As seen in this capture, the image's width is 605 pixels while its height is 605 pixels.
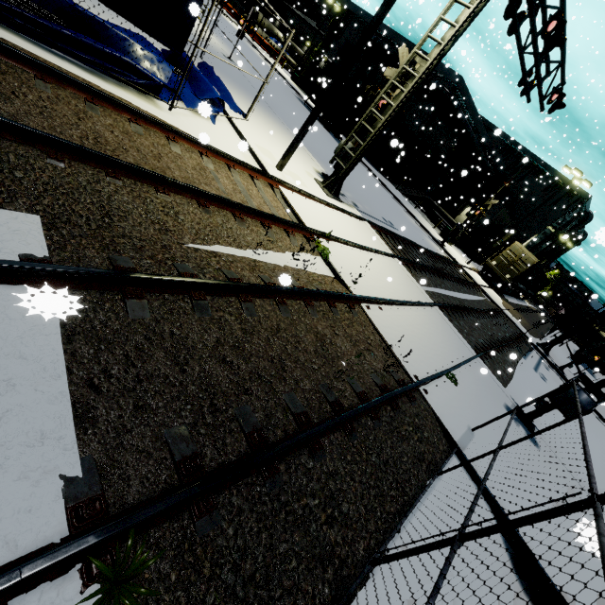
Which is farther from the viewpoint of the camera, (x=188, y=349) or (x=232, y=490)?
(x=188, y=349)

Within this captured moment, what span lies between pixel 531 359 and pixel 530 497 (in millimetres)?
15077

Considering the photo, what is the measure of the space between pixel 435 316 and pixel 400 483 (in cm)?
693

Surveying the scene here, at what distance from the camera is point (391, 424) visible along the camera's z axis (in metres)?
4.55

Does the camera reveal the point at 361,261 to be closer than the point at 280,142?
Yes

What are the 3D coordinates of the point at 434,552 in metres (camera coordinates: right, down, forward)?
(1.57, 2.98, 3.61)

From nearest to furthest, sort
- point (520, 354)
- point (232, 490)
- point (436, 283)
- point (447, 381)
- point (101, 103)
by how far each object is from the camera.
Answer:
point (232, 490) → point (101, 103) → point (447, 381) → point (436, 283) → point (520, 354)

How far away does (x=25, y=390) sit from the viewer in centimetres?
211

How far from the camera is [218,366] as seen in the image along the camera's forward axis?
328 cm

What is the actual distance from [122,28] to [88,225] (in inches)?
390

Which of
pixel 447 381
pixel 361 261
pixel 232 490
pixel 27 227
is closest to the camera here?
pixel 232 490

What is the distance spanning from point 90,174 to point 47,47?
4226 mm

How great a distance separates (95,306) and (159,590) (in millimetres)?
2240

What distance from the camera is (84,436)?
2.15 metres

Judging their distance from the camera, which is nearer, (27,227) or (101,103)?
(27,227)

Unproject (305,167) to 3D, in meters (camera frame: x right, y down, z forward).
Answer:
(0.13, -5.44, 12.21)

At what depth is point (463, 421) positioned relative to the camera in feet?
20.0

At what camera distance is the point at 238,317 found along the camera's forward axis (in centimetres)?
397

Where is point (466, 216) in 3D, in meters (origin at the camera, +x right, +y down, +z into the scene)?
(22.21, -11.71, 40.97)

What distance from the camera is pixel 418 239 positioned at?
20719 mm

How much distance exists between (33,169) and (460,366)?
8939 mm

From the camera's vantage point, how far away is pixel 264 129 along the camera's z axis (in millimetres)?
11969

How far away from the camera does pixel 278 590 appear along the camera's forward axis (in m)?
2.32
